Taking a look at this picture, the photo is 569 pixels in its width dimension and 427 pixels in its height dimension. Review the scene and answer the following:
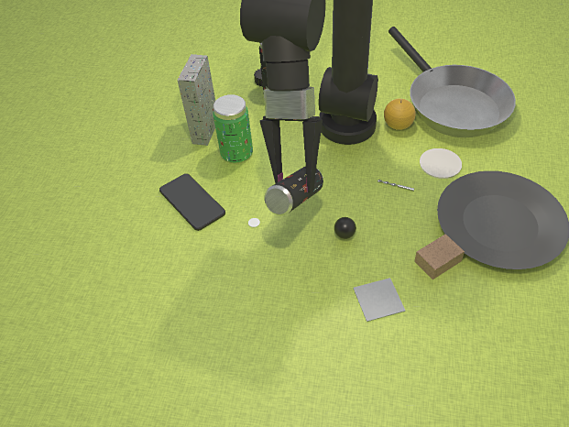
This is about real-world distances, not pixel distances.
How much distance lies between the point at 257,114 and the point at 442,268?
1.942 ft

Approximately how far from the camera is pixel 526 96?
53.43 inches

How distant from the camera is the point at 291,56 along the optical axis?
888mm

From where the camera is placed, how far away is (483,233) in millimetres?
1090

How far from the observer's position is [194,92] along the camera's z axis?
1.186 meters

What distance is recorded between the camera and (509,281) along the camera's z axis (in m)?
1.020

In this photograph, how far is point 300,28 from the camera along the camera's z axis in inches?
33.65

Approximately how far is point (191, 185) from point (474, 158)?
2.003ft

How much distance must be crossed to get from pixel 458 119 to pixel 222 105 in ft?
1.799

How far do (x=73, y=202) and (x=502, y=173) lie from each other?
0.891 meters

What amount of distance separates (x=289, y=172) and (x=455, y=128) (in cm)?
37.7

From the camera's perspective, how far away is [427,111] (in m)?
1.333

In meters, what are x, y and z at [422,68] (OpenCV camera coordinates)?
(0.339, -0.356, 1.383)

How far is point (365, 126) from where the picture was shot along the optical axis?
1.262 meters

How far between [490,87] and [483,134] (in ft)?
0.511

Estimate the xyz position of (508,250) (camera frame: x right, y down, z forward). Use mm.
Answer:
(423, 70, 1060)

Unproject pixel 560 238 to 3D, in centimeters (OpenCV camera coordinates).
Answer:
(51.9, 4.7, 105.5)

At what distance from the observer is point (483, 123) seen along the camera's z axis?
1.296m
